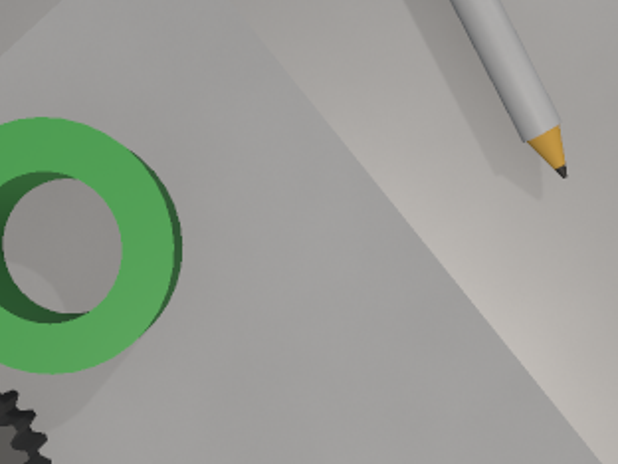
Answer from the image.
> Checking: how far is the spot at pixel x=470, y=326 from my camera right now?
0.169 m
> I want to know how far the spot at pixel x=222, y=36 is from the spot at pixel x=565, y=423.
0.122 m
> What's the camera's distance to the spot at pixel x=222, y=36?
0.165 m
> Taking depth into account, what's the distance between the spot at pixel x=456, y=437 and the spot at pixel x=470, y=326?
0.027 m
> is the spot at pixel x=92, y=451 closer than 0.1 m to the camera
Write 1 for yes and 0 for no.
0
> Checking: how far is the spot at pixel x=456, y=437 from my camera right now?
0.169 m
> How far off is the spot at pixel x=565, y=423 from whoever took this picture?
0.171 m
